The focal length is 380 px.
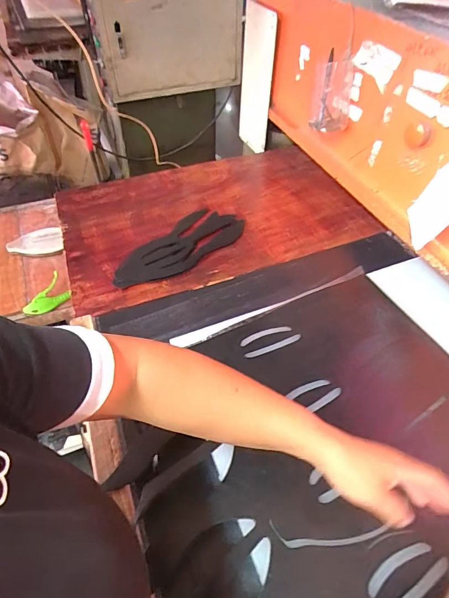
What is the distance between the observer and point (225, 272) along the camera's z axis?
0.71 meters

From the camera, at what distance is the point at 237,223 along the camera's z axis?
81.3cm

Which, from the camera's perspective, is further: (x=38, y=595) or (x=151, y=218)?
(x=151, y=218)

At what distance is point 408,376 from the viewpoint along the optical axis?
1.753 ft

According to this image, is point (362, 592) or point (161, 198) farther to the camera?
point (161, 198)

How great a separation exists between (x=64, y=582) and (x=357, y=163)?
0.76 m

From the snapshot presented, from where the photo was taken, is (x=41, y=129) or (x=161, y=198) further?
(x=41, y=129)

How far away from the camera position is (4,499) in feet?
0.69

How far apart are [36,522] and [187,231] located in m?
0.65

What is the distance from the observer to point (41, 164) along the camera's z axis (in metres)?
2.30

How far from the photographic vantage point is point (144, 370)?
34.4 cm

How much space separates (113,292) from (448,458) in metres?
0.56

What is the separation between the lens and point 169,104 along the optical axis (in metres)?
1.82

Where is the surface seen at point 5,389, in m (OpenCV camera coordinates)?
(-0.141, 0.059, 0.246)

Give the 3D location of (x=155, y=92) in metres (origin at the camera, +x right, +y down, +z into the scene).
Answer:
(-0.315, -0.937, 1.729)

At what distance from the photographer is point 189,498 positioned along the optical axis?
1.440ft

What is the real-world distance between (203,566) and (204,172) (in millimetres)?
809

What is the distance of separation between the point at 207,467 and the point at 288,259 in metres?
0.43

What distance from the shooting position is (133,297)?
0.68 metres

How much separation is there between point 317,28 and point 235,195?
37.6 centimetres

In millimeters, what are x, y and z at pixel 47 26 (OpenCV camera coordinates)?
(-928, -1430, 2003)

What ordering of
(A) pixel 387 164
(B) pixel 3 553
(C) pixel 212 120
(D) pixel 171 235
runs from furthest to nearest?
(C) pixel 212 120 → (D) pixel 171 235 → (A) pixel 387 164 → (B) pixel 3 553

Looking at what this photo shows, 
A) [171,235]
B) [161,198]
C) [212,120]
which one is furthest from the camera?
[212,120]
